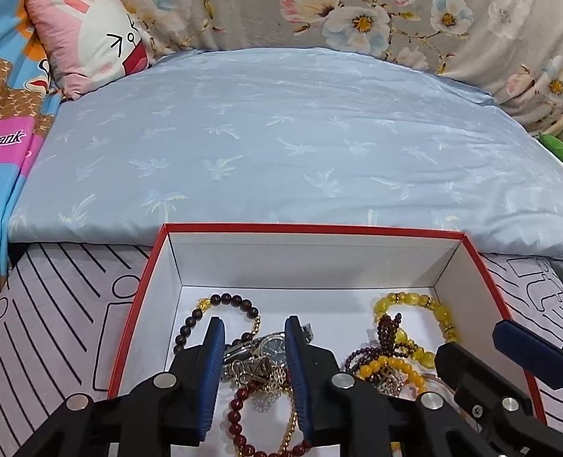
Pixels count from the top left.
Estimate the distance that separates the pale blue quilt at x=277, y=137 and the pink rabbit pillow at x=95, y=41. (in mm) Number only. 588
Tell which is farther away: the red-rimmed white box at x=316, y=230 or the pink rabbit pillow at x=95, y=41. pink rabbit pillow
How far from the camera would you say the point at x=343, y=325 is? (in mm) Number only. 211
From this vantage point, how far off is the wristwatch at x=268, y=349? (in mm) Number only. 181
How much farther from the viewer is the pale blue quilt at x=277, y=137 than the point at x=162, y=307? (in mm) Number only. 186
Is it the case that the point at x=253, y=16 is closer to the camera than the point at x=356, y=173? No
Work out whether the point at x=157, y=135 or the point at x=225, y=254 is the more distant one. point at x=157, y=135
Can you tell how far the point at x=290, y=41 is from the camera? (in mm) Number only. 824
